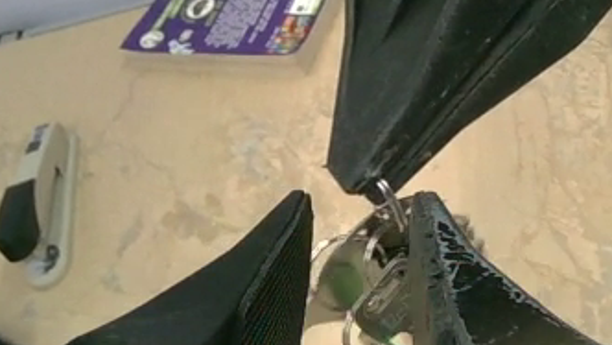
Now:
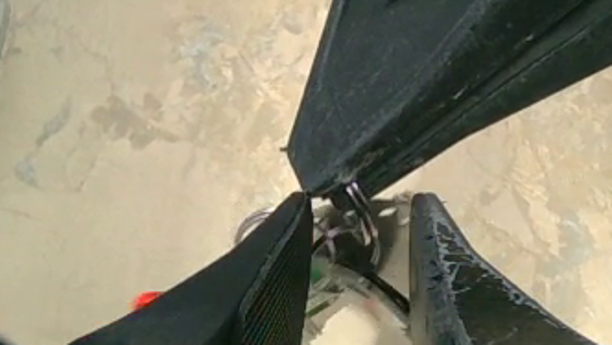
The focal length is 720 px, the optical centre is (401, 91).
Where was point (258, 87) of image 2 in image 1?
[305, 172]
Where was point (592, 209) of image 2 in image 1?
out of view
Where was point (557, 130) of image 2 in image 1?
[583, 164]
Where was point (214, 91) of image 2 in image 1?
[267, 181]
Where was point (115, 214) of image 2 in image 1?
hidden
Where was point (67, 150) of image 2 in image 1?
[144, 256]
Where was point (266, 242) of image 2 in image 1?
on the gripper
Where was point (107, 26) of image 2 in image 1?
[166, 140]
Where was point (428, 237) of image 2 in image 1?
on the gripper
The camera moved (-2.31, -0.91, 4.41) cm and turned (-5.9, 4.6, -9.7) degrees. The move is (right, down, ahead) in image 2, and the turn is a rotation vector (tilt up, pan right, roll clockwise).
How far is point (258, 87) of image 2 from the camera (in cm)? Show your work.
In image 1: (305, 172)
Lens distortion: small
With the camera's turn undone = (305, 172) rotated by (5.9, -4.6, 9.7) degrees = (240, 76)
Parallax in x = 240 - 258 = -18 px
Pixels from centre = 240 - 401 = -161 px
Depth = (focal length * move right - pixels from centre * move ahead) / parallax = (720 * (-2.31) - (-161) * 4.41) / (-18) = (-1663.2 - (-710.01)) / (-18) = -953.19 / (-18) = 53.0 cm
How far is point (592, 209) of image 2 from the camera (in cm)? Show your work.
In image 1: out of view, so can't triangulate
Depth ≈ 45.3 cm
